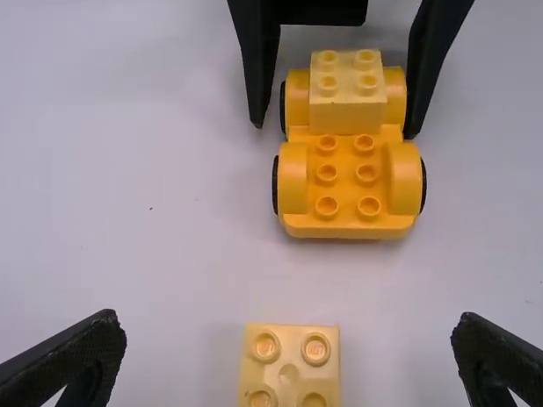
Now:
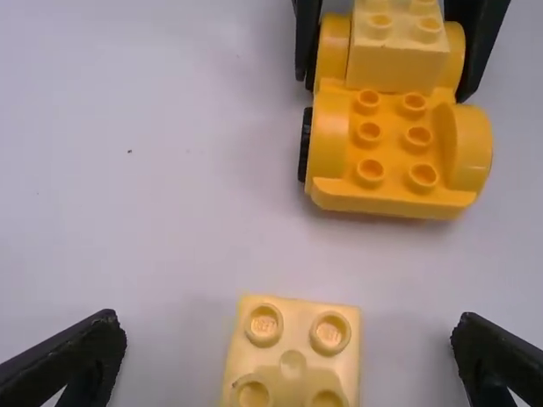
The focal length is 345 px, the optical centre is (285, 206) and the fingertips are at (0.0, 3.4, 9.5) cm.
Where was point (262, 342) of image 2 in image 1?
[265, 360]
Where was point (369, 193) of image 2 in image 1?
[327, 224]
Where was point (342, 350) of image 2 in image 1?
[326, 361]
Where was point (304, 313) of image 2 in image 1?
[295, 335]
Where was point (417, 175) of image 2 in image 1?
[365, 207]
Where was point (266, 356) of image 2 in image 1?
[269, 370]
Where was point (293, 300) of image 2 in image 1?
[285, 325]
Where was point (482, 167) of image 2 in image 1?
[415, 196]
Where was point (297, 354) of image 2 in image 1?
[292, 367]
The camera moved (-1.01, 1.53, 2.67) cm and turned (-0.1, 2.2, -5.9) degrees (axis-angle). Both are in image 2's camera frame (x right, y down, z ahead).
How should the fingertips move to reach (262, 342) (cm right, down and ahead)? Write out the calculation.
In image 1: (265, 360)
Lens distortion: small
Corrected for the turn = (265, 360) rotated by (0.1, -2.2, 5.9) degrees = (236, 356)
Shift in x = 236 - 262 = -26 px
Pixels from centre = 236 - 285 = -49 px
Depth = (focal length × move right - pixels from centre × move ahead) / shift = (345 × (-1.01) - (-49) × 2.67) / (-26) = (-348.45 - (-130.83)) / (-26) = -217.62 / (-26) = 8.4 cm
Right of the camera = (x - centre x) × depth / focal length = (262 - 285) × 8.4 / 345 = -0.6 cm
Down from the camera = (y - centre y) × depth / focal length = (342 - 206) × 8.4 / 345 = 3.3 cm
Offset = (right, down, depth) - fingertips = (-0.6, 3.3, 8.4) - (0.0, 3.4, 9.5) = (-0.6, -0.1, -1.1) cm
Between the fingers? yes
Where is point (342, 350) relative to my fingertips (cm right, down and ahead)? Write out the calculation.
In image 1: (326, 361)
Lens distortion: small
Corrected for the turn = (326, 361) rotated by (0.1, -2.2, 5.9) degrees = (297, 363)
Shift in x = 297 - 342 = -45 px
Pixels from centre = 297 - 285 = 12 px
Depth = (focal length × move right - pixels from centre × move ahead) / shift = (345 × (-1.01) - 12 × 2.67) / (-45) = (-348.45 - 32.04) / (-45) = -380.49 / (-45) = 8.5 cm
Right of the camera = (x - centre x) × depth / focal length = (342 - 285) × 8.5 / 345 = 1.4 cm
Down from the camera = (y - centre y) × depth / focal length = (350 - 206) × 8.5 / 345 = 3.5 cm
Offset = (right, down, depth) - fingertips = (1.4, 3.5, 8.5) - (0.0, 3.4, 9.5) = (1.4, 0.1, -1.0) cm
Between the fingers? yes
